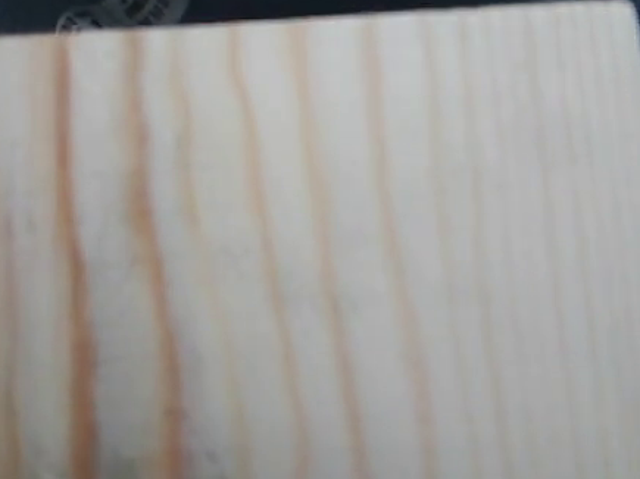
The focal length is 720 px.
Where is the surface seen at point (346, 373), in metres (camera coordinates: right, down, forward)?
(0.002, 0.010, 0.058)

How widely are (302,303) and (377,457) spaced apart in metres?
0.013

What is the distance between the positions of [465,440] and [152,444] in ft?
0.079

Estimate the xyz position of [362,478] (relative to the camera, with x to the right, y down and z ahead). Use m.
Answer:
(0.003, 0.018, 0.056)

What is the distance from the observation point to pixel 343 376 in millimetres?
58

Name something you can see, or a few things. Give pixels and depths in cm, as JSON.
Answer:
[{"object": "small white label", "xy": [130, 2], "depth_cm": 17.5}]

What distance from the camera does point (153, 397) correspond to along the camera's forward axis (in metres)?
0.057

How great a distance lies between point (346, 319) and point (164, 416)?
0.63 inches

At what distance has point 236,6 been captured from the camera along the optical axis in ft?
0.542

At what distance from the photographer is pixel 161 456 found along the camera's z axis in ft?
0.182

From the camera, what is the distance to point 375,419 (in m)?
0.058

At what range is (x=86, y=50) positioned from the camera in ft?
0.194

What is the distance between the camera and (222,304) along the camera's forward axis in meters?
0.058

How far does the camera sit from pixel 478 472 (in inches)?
2.29
